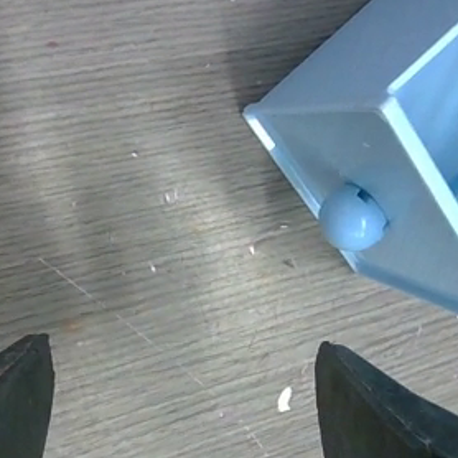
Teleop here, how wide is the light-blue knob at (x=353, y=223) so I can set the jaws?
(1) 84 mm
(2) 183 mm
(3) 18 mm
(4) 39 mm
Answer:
(3) 18 mm
